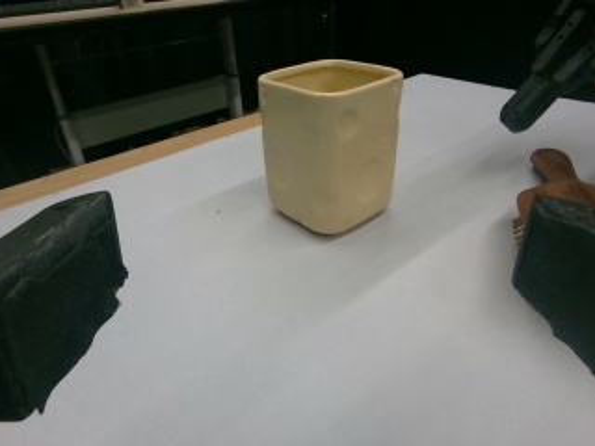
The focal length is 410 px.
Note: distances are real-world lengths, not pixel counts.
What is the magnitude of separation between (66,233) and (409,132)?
0.453m

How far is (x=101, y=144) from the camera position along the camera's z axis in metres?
1.657

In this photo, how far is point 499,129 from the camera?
1.560 feet

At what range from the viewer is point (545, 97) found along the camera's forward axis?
0.307 m

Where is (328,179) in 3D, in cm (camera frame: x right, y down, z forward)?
(2.1, -2.9, 27.3)

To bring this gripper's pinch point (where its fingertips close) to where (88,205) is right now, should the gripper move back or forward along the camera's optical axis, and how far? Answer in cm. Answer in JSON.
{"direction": "back", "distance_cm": 2.9}

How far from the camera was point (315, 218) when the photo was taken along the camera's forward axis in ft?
0.971

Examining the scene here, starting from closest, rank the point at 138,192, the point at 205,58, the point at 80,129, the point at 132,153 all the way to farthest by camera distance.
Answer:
the point at 138,192, the point at 132,153, the point at 80,129, the point at 205,58

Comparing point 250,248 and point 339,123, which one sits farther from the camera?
point 250,248

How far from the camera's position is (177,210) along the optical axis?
34.9 centimetres

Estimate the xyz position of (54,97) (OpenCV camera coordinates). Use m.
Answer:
(-0.850, -0.440, 1.391)

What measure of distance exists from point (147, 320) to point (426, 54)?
1177mm

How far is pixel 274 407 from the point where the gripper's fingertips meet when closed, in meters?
0.119

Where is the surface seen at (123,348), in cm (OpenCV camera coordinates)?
(-9.8, 7.0, 22.4)

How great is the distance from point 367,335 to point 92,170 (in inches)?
15.26

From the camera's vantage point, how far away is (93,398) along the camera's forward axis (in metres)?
0.197

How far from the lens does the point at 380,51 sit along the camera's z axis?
1.364 meters

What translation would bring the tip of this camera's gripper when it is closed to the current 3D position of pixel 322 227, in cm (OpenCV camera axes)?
(1.0, 0.1, 18.5)

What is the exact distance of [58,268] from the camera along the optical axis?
73mm

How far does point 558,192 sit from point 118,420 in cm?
30.4

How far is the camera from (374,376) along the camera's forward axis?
0.205 meters

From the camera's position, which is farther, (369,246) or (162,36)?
(162,36)

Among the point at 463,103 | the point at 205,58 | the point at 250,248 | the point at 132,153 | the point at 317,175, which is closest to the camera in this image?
the point at 317,175

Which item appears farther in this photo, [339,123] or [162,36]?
[162,36]

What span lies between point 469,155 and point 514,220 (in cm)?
12.2

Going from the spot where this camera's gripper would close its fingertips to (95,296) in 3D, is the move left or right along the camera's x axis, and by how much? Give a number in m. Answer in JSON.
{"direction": "left", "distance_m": 0.050}

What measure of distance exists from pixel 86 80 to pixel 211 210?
1717mm
